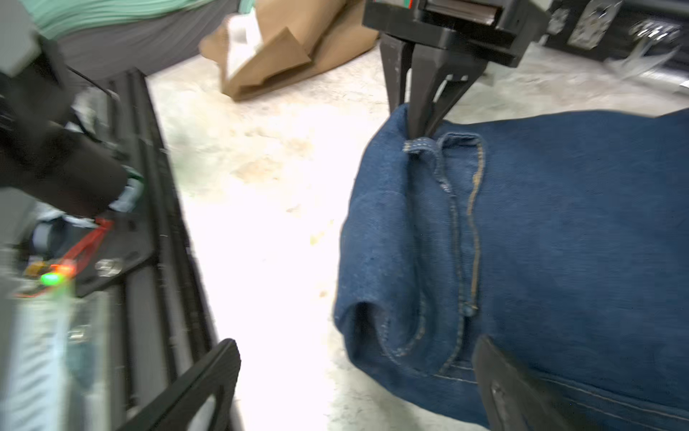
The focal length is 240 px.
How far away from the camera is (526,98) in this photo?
266 millimetres

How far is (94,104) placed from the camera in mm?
366

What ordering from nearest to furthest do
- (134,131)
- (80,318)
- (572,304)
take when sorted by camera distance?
(572,304) < (80,318) < (134,131)

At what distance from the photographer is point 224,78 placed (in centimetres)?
35.6

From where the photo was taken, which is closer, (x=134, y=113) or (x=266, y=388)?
(x=266, y=388)

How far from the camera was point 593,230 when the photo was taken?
0.160m

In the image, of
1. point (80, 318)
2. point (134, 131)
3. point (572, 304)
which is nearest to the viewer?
point (572, 304)

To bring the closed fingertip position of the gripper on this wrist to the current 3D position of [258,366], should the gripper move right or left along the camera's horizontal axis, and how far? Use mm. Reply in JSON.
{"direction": "left", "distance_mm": 63}

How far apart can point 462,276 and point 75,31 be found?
2.101ft

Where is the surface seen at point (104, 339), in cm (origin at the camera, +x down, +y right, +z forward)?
(9.1, -19.0, 18.9)

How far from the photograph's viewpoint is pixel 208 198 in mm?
258

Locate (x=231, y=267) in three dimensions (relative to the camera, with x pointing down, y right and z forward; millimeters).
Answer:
(43, -102, 213)

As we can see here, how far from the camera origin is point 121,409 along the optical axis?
161 mm

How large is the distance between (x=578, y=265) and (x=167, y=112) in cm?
49.4

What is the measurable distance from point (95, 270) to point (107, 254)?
14 mm

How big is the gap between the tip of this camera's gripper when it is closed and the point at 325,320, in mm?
87

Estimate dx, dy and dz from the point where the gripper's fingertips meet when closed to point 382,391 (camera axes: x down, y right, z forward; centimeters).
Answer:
(5.3, 2.1, 5.6)

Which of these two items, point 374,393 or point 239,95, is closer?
point 374,393

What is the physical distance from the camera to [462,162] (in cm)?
20.9

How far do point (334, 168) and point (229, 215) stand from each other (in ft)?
0.377

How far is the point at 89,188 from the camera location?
0.663 ft

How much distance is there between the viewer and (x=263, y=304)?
0.626 ft

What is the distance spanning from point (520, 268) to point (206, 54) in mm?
512

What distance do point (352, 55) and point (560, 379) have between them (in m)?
0.386

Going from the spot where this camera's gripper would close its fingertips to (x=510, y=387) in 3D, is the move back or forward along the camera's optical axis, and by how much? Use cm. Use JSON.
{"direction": "back", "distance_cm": 2.1}

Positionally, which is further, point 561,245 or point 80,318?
point 80,318

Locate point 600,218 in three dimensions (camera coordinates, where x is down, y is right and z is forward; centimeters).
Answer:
(0.3, 17.2, 16.4)
